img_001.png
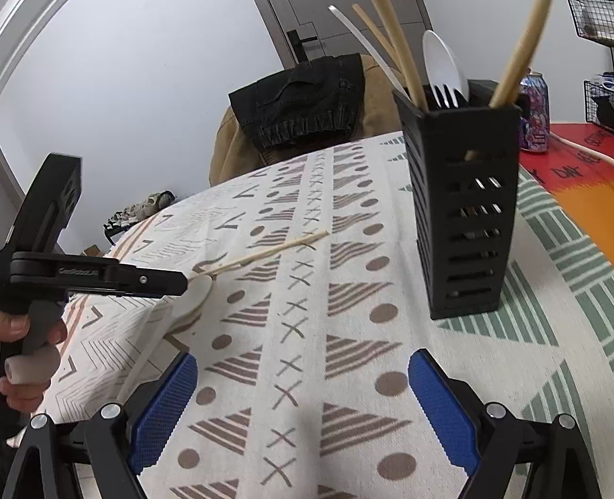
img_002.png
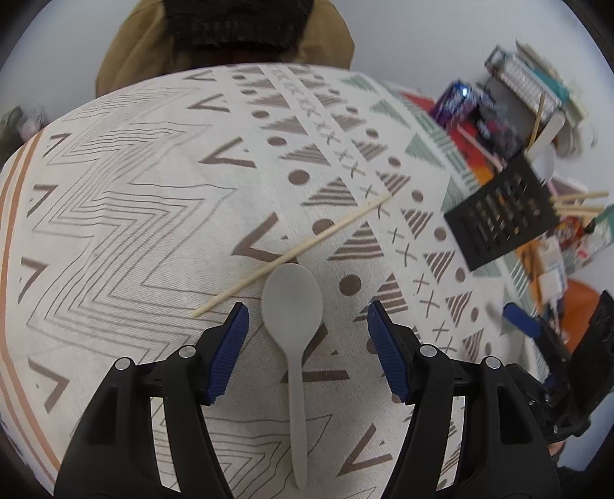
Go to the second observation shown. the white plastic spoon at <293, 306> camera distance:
6 in
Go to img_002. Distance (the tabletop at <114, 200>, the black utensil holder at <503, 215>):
13 in
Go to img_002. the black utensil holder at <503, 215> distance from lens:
7 in
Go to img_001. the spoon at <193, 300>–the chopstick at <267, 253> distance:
3 in
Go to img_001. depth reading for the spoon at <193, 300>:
10 in
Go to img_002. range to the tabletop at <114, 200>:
5 in
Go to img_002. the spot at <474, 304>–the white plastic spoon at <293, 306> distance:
8 in
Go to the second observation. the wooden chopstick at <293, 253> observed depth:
6 in
